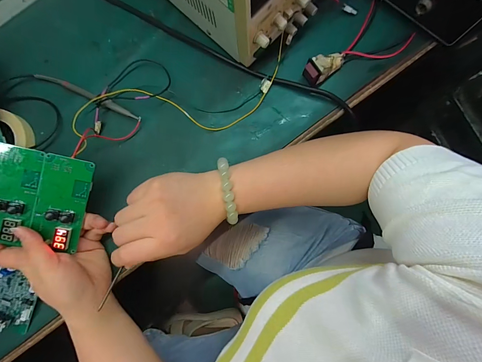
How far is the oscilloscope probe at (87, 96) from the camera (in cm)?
36.1
